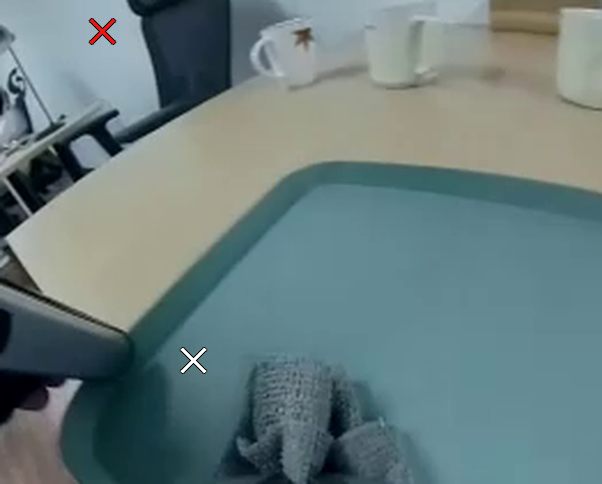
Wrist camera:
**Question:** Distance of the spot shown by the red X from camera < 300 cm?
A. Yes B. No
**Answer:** A. Yes

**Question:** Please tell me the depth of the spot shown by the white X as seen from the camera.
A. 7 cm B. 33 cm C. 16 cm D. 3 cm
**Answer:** C. 16 cm

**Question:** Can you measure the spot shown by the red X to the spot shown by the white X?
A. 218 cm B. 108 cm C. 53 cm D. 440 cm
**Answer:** A. 218 cm

